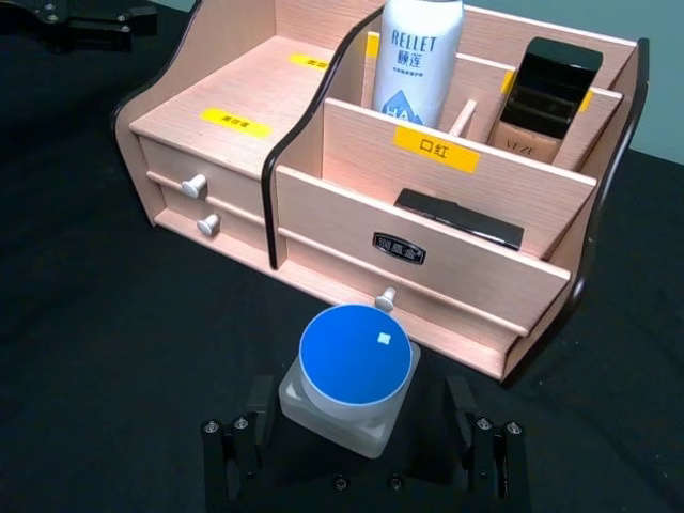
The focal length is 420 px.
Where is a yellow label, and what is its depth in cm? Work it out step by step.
Location: (419, 143)
Edge pixels: (395, 133), (476, 164)
Apparent span = √((476 - 395)² + (164 - 133)²) = 87 px
Physical span ≈ 4.9 cm
Depth = focal length · physical span / apparent span = 420 · 4.9 / 87 = 23.7 cm
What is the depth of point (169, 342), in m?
0.26
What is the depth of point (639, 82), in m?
0.22
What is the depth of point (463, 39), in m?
0.30
